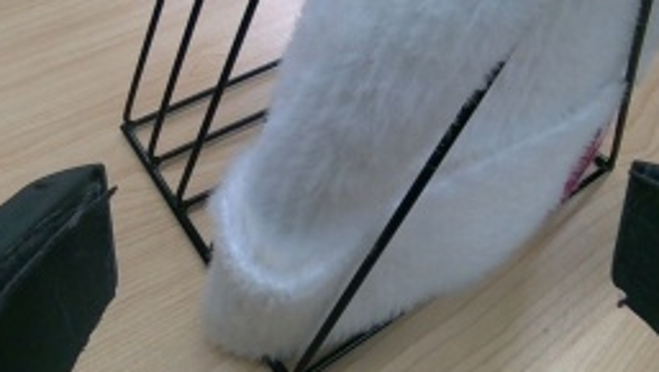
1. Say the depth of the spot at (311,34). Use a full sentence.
Relative to the camera, the spot at (311,34) sits at a depth of 12.5 centimetres.
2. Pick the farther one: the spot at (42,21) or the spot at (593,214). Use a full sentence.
Between the spot at (593,214) and the spot at (42,21), the one that lies farther from the camera is the spot at (42,21).
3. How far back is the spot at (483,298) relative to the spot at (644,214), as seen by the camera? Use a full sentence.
Along the depth axis, the spot at (483,298) lies beyond the spot at (644,214) by 14.5 centimetres.
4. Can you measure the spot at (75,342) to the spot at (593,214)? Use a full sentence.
A straight line from the spot at (75,342) to the spot at (593,214) would be 24.4 centimetres long.
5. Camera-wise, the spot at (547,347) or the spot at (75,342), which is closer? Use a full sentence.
In the comparison between the spot at (547,347) and the spot at (75,342), the closer to the camera is the spot at (75,342).
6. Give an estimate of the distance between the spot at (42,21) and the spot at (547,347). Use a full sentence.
The 3D distance between the spot at (42,21) and the spot at (547,347) comes to 33.4 centimetres.
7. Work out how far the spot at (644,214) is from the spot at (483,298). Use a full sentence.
The direct distance between the spot at (644,214) and the spot at (483,298) works out to 15.2 centimetres.
